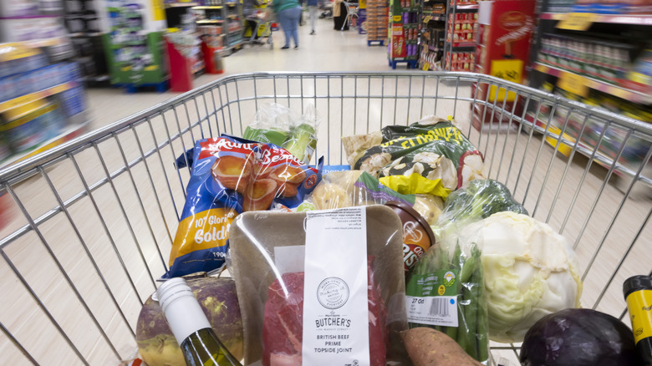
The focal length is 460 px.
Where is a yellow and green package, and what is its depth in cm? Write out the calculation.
Location: (417, 153)
Edge pixels: (343, 144), (482, 160)
Apparent span = √((482 - 343)² + (160 - 144)²) = 140 px
Physical span ≈ 28.1 cm
Depth = focal length × physical span / apparent span = 460 × 28.1 / 140 = 92.3 cm
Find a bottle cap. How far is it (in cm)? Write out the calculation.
Location: (180, 308)
Edge pixels: (167, 280), (192, 332)
Apparent span = √((192 - 167)² + (332 - 280)²) = 58 px
Physical span ≈ 5.2 cm
Depth = focal length × physical span / apparent span = 460 × 5.2 / 58 = 41.2 cm
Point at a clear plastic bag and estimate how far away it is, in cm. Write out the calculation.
Location: (450, 297)
Edge pixels: (430, 247), (484, 363)
Apparent span = √((484 - 430)² + (363 - 247)²) = 128 px
Physical span ≈ 14.8 cm
Depth = focal length × physical span / apparent span = 460 × 14.8 / 128 = 53.2 cm
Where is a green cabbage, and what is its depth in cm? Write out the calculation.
Location: (521, 271)
Edge pixels: (494, 215), (542, 315)
Apparent span = √((542 - 494)² + (315 - 215)²) = 111 px
Physical span ≈ 13.8 cm
Depth = focal length × physical span / apparent span = 460 × 13.8 / 111 = 57.2 cm
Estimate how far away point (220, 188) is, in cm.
68.1
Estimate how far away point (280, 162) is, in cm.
76.0
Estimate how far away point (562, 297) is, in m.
0.56
